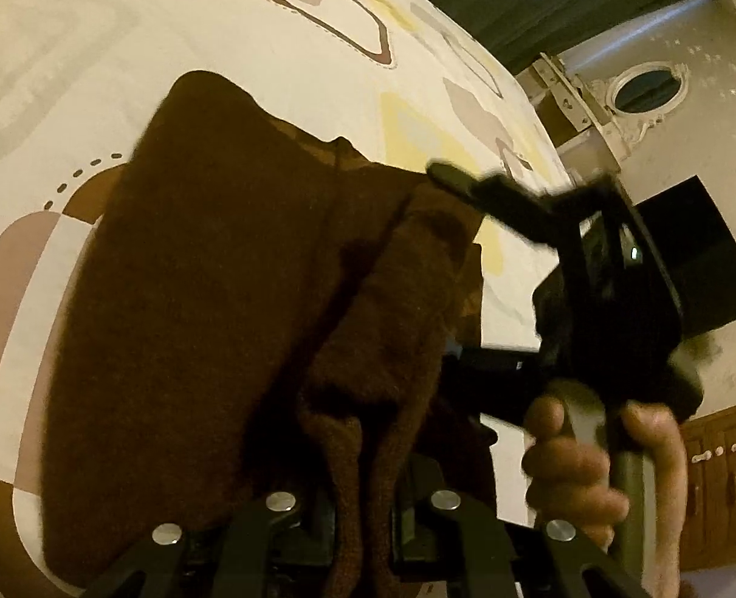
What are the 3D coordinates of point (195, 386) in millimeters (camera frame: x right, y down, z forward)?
(-61, 30, 119)

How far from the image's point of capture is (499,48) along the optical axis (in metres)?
2.43

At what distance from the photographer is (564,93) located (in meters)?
2.08

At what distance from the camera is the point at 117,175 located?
0.505 feet

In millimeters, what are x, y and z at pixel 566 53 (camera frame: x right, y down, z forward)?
(1718, -2195, 2365)

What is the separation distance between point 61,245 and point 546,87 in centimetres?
305.4

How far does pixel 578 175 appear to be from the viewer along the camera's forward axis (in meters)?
1.94

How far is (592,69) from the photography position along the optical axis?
2338 mm

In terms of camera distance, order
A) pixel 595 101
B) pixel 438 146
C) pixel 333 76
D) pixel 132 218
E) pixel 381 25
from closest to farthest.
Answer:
pixel 132 218 < pixel 333 76 < pixel 438 146 < pixel 381 25 < pixel 595 101

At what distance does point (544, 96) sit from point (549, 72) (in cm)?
27.7

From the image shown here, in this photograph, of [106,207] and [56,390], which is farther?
[106,207]

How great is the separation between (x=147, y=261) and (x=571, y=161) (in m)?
2.54

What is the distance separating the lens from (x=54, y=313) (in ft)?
0.37

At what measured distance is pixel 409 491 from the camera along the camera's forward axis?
3.18 inches

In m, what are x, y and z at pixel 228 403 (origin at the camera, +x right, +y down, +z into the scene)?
(-0.050, 0.037, 0.122)

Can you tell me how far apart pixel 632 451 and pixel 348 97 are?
36.3cm

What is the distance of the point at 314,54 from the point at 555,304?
33.8 centimetres

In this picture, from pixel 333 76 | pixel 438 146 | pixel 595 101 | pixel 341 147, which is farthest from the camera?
pixel 595 101

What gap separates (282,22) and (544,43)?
3.17m

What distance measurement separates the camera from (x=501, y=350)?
7.61 inches

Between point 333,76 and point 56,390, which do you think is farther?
point 333,76

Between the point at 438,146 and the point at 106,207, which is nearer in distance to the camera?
the point at 106,207

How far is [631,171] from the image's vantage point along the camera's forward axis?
6.348 ft
